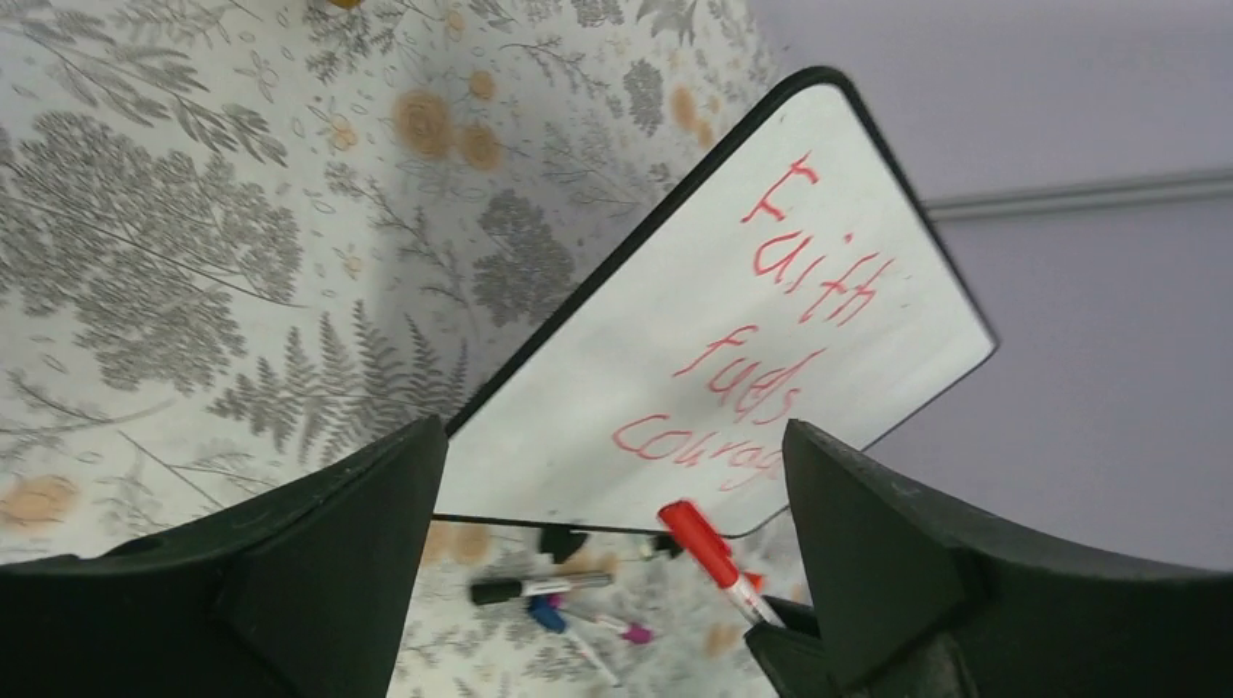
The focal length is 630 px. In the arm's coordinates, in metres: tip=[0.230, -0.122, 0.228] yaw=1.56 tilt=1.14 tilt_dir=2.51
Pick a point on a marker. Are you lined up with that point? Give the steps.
Marker: pixel (682, 519)
Going straight down, the gripper lands at: (234, 382)
Offset right in the picture ≈ 0.086 m
Offset up in the picture ≈ -0.048 m
Picture right, in the arm's axes = (cos(yaw), sin(yaw)) = (cos(1.56), sin(1.56)) = (0.011, 1.000)
Picture up, in the arm's axes = (-sin(yaw), cos(yaw)) = (-1.000, 0.011)
Move = offset right × picture right + offset up × picture up = 0.086 × (0.011, 1.000) + (-0.048) × (-1.000, 0.011) = (0.049, 0.085) m
New position = tip + move = (0.230, -0.122) + (0.049, 0.085) = (0.279, -0.037) m
Length of the move = √(0.049² + 0.085²) = 0.098 m
Lined up (within 0.02 m)? 0.098 ≥ 0.02, so no
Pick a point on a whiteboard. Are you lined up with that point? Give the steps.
Whiteboard: pixel (772, 309)
Going straight down, the gripper lands at: (234, 382)
Offset right in the picture ≈ 0.200 m
Offset up in the picture ≈ 0.036 m
Picture right, in the arm's axes = (cos(yaw), sin(yaw)) = (cos(1.56), sin(1.56)) = (0.011, 1.000)
Picture up, in the arm's axes = (-sin(yaw), cos(yaw)) = (-1.000, 0.011)
Move = offset right × picture right + offset up × picture up = 0.200 × (0.011, 1.000) + 0.036 × (-1.000, 0.011) = (-0.034, 0.200) m
New position = tip + move = (0.230, -0.122) + (-0.034, 0.200) = (0.196, 0.078) m
Length of the move = √((-0.034)² + 0.200²) = 0.203 m
Lined up (within 0.02 m)? 0.203 ≥ 0.02, so no
